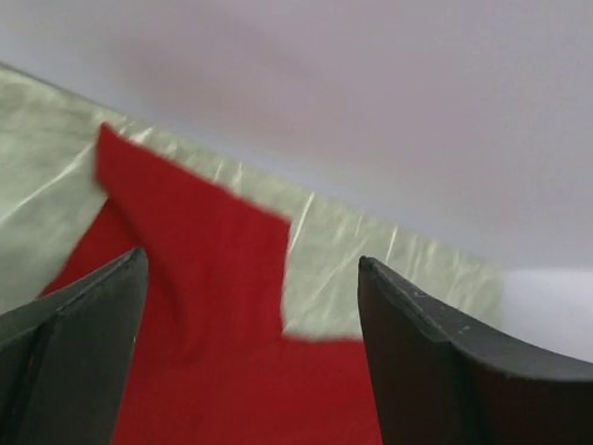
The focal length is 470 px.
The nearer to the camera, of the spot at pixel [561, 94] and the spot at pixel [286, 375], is the spot at pixel [561, 94].
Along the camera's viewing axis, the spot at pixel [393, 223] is 551 mm out.
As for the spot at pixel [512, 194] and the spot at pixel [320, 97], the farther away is the spot at pixel [512, 194].
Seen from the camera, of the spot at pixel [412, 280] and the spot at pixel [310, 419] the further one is the spot at pixel [412, 280].
